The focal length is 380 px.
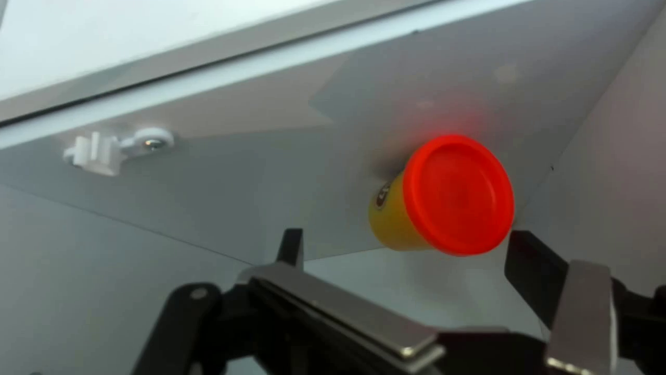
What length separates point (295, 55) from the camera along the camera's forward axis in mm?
113

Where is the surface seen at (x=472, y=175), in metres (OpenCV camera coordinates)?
(0.061, -0.006, 0.169)

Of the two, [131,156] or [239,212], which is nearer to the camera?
[131,156]

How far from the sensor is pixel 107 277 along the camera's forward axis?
0.201 m

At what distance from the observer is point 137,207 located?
0.199 m

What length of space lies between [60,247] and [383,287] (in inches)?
10.00

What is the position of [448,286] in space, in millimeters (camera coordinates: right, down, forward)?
(101, 86, 341)

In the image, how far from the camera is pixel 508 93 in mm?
139

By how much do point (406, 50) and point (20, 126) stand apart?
13.4 cm

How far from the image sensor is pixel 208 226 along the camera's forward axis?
9.67 inches

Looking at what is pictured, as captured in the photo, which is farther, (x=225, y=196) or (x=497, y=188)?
(x=225, y=196)

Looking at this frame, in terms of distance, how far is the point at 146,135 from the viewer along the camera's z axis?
13.4 cm

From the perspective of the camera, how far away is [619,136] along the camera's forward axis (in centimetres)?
14.0

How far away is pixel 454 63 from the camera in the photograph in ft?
0.396

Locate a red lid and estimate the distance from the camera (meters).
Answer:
(460, 195), 0.166 meters

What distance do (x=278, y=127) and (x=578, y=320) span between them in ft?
0.359

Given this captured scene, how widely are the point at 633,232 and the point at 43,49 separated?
21.6cm
